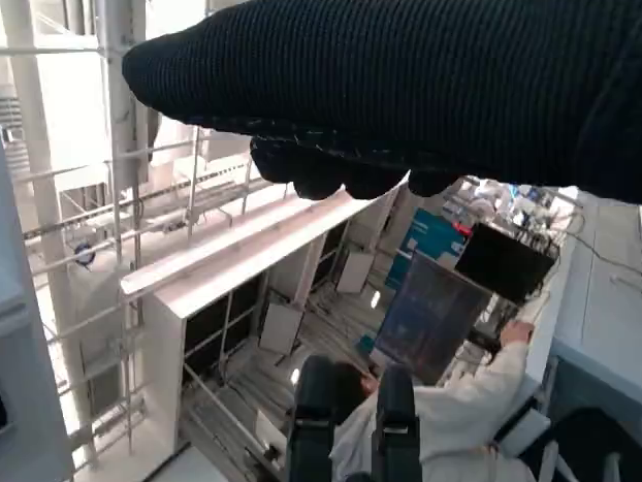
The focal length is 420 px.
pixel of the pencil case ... Not in view
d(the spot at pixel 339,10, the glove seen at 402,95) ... 1.7cm
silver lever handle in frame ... No
